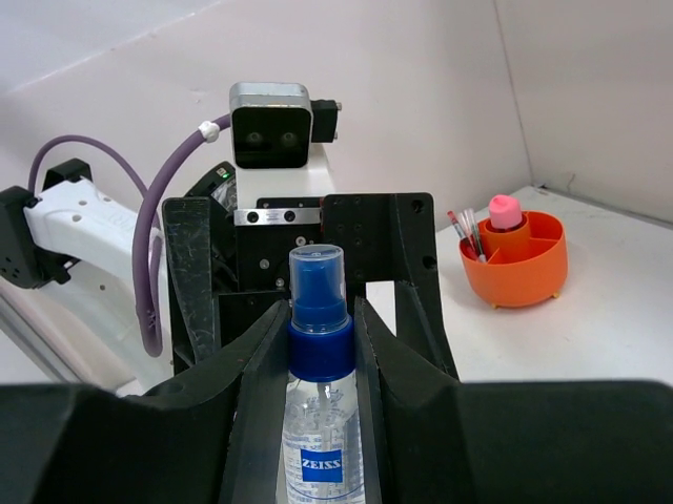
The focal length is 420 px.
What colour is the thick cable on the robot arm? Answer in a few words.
purple

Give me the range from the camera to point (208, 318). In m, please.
Approximately 0.180 metres

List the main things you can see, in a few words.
spray bottle, robot arm, gripper, purple cable, divided container, pens

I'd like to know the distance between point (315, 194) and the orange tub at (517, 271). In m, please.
Approximately 0.414 metres

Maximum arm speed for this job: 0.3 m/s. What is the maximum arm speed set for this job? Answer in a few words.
0.3 m/s

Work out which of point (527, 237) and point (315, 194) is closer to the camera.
Point (315, 194)

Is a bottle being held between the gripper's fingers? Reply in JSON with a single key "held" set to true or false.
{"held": true}

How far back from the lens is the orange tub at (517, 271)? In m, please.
Approximately 0.562 metres

